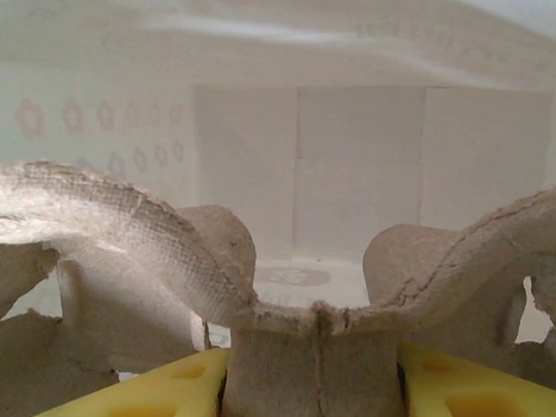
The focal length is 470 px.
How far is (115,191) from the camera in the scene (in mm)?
73

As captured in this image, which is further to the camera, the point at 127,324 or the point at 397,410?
the point at 127,324

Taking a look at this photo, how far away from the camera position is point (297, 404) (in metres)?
0.071

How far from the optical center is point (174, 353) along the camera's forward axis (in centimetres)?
11.0

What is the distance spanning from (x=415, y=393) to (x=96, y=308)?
75mm

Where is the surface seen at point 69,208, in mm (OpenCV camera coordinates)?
(-32, 0, 73)

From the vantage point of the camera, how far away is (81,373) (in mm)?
123

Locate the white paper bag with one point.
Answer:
(361, 158)

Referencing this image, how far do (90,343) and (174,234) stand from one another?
0.061 meters

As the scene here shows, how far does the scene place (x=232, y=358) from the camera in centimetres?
7.4

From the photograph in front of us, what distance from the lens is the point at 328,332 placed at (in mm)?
71

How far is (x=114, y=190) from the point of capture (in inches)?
2.86

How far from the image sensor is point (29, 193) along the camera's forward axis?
0.241 feet

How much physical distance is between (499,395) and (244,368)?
0.039 m

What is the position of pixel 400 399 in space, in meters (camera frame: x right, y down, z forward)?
(0.020, 0.030, 0.074)

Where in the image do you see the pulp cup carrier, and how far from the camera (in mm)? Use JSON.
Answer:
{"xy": [100, 223], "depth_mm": 73}

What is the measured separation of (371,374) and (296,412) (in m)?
0.013

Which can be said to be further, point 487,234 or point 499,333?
point 499,333
